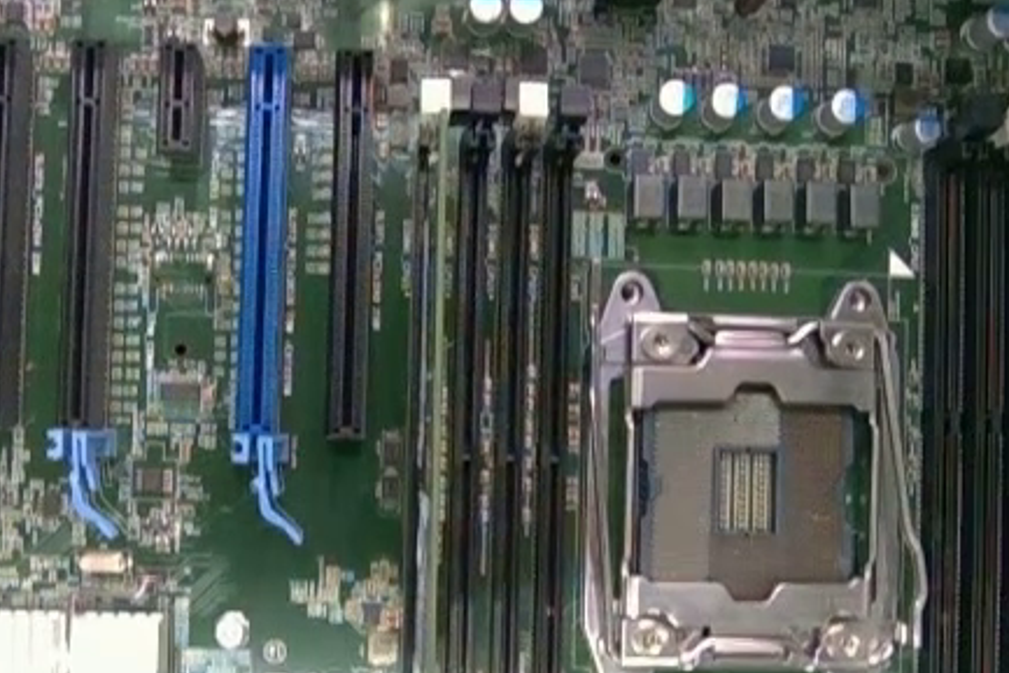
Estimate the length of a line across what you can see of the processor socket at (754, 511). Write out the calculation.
True span ≈ 8.4 cm
Edge pixels: (753, 668), (756, 316)
Apparent span = √((756 - 753)² + (668 - 316)²) = 352 px
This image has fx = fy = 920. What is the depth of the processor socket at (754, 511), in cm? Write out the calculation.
Depth = focal length × true span / apparent span = 920 × 8.4 / 352 = 22.0 cm
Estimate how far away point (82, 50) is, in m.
0.21
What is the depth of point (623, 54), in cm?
22.5
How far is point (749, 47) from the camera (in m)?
0.23
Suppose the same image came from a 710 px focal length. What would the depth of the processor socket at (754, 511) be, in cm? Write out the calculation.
Depth = focal length × true span / apparent span = 710 × 8.4 / 352 = 16.9 cm
